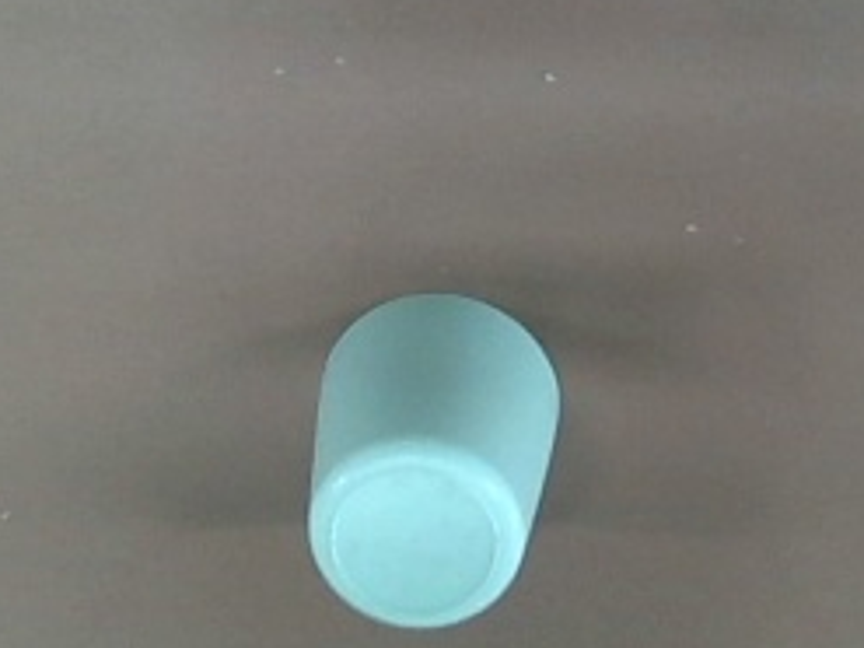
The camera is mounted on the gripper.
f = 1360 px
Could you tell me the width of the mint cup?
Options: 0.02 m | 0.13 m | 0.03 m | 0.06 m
0.06 m
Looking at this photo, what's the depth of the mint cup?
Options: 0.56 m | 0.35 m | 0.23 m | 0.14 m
0.35 m
